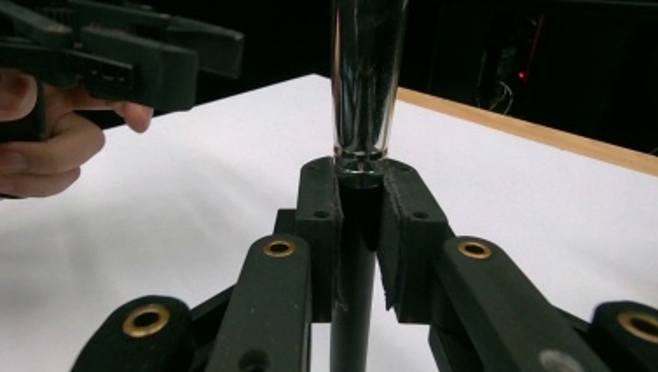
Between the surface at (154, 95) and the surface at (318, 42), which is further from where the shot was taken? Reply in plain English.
The surface at (318, 42), it's more distant.
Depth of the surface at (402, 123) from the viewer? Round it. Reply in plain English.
Roughly 46 cm from the viewpoint.
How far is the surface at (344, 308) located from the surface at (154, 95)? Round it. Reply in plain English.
It comes to 10 cm.
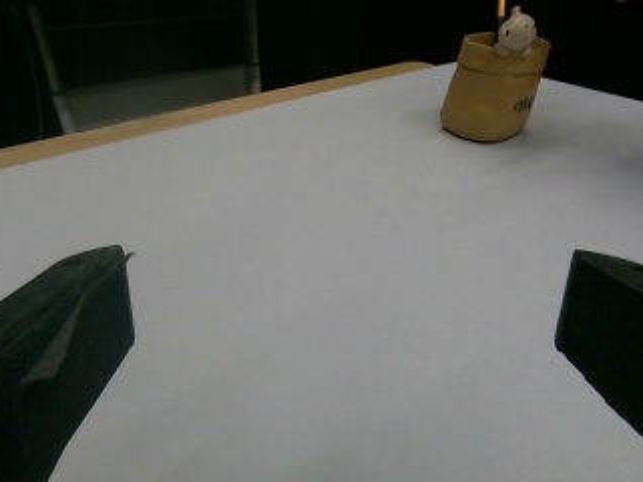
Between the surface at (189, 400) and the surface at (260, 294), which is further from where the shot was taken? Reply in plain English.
The surface at (260, 294), it's more distant.
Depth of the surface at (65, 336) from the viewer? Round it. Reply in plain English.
Roughly 6 cm from the viewpoint.
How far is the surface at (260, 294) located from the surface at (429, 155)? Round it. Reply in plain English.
It comes to 21 cm.
